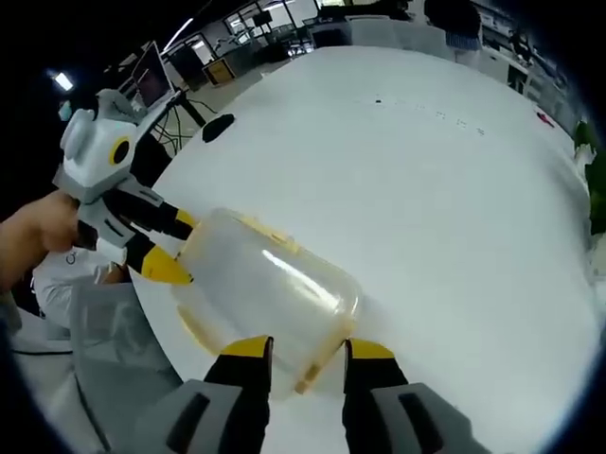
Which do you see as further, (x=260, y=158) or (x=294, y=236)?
(x=260, y=158)

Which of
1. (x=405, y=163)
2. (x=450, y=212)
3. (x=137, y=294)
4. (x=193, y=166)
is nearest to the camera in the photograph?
(x=450, y=212)

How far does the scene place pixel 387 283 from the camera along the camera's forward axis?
0.185 m

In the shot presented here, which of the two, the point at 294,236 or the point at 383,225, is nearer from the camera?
the point at 383,225

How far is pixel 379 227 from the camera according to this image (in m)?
0.210

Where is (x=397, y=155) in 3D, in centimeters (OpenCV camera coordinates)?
(13.1, -12.1, 24.0)

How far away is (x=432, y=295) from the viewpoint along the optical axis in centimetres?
16.5

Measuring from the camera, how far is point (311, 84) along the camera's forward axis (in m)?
0.406

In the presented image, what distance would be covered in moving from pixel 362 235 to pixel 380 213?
3.5 centimetres

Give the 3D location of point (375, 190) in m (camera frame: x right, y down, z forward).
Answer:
(0.088, -0.063, 0.229)

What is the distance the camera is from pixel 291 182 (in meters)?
0.274

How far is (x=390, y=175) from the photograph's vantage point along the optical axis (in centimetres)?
23.1

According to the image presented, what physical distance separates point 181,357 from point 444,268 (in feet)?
1.190

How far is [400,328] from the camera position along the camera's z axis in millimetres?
163

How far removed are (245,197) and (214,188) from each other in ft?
0.290

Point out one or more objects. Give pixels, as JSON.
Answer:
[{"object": "yellow latch", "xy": [312, 376]}, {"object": "monitor", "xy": [151, 71]}, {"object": "container", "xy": [270, 284]}]

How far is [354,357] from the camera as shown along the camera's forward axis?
0.282 feet

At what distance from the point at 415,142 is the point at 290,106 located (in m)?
0.287
